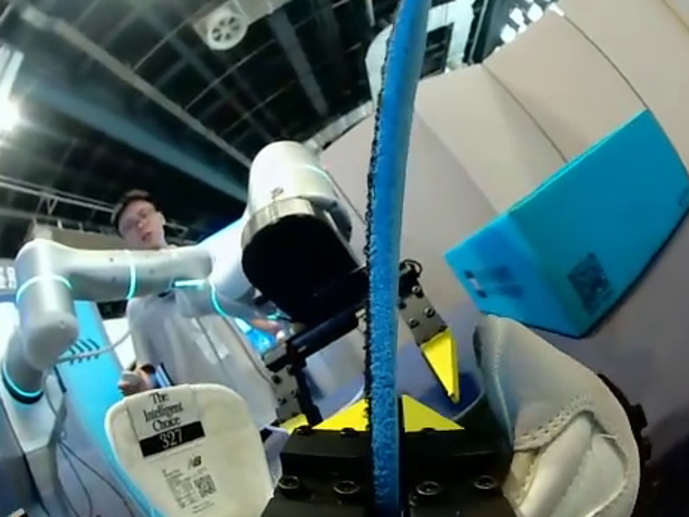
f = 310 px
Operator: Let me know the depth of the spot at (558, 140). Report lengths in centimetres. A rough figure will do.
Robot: 171cm
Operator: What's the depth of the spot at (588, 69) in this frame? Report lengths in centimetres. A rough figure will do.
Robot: 136cm
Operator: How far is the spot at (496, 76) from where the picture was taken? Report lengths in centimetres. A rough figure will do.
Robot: 185cm
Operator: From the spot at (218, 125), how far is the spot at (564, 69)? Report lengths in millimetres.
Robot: 5081mm
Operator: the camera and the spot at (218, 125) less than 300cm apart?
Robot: no
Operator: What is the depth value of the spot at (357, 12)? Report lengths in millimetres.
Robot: 3878mm
